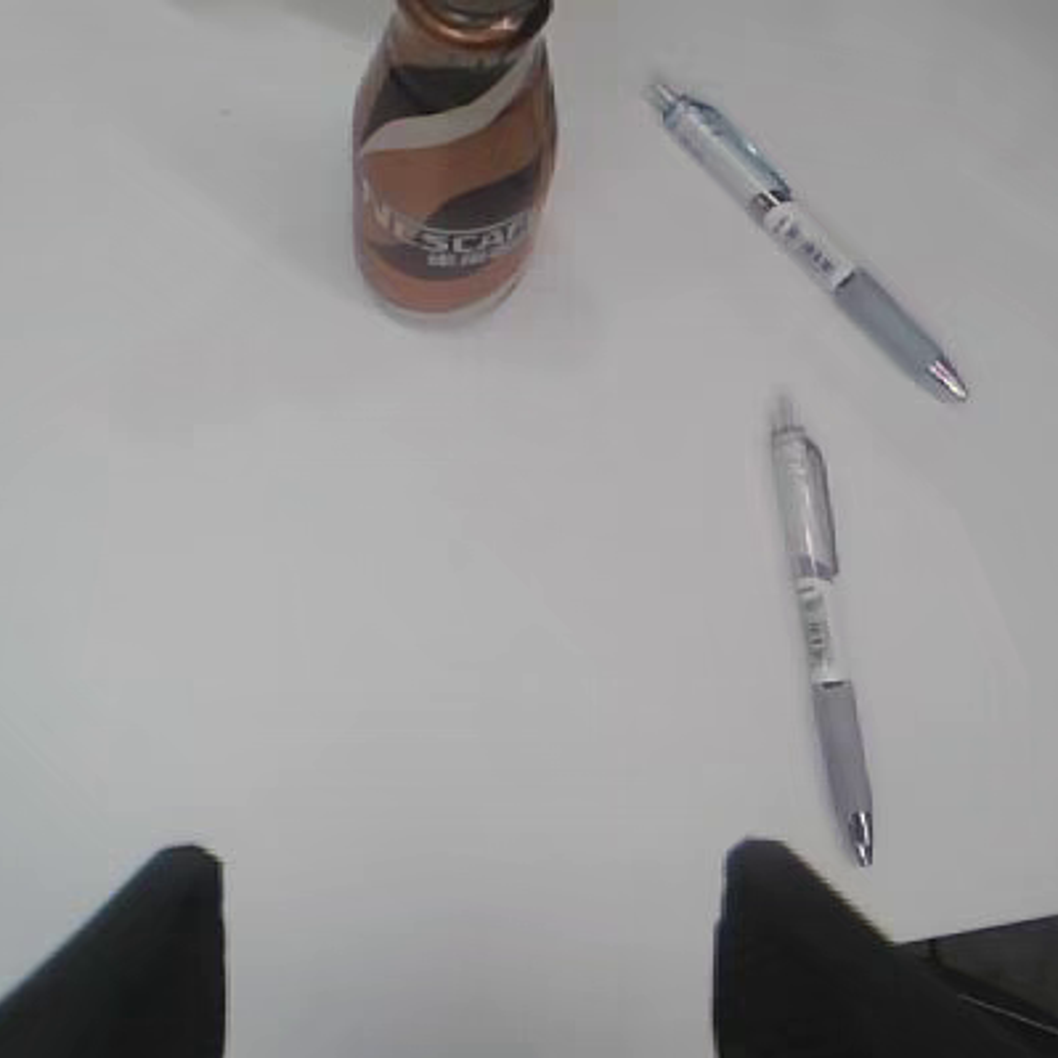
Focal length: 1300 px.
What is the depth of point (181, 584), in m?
0.40
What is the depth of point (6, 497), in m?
0.40
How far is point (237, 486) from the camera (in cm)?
40.8
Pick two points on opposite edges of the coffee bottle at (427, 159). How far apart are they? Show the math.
Real span: about 5.3 cm
Opposite edges: (356, 159), (552, 159)
Span in the image = 552 - 356 = 196 px
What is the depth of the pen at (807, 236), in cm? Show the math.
Real span: about 14.9 cm
Opposite edges: (657, 83), (965, 397)
Span in the image = sqrt((965 - 657)^2 + (397 - 83)^2) = 440 px
Distance = focal length * real span / span in the image = 1300 * 14.9 / 440 = 44.0 cm
